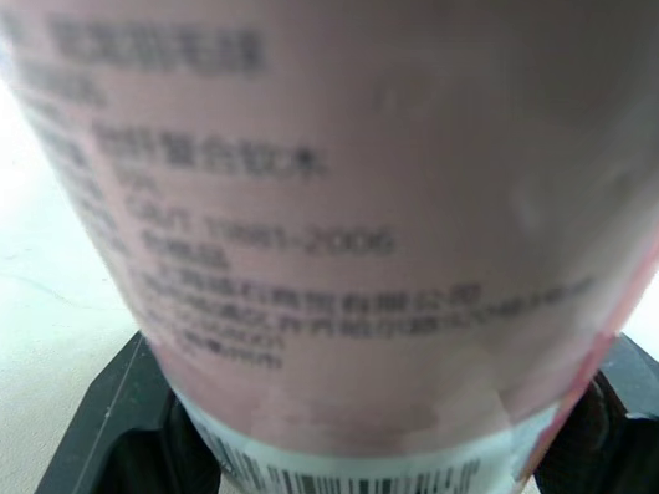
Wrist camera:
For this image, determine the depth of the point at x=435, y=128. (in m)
0.035 metres.
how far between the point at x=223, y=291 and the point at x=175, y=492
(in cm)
3.4 centimetres.
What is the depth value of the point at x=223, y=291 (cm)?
4.9 centimetres.
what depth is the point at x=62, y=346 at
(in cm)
10.5 centimetres.
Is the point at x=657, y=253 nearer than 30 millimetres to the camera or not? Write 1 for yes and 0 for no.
0
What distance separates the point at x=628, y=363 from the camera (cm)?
6.5 centimetres.
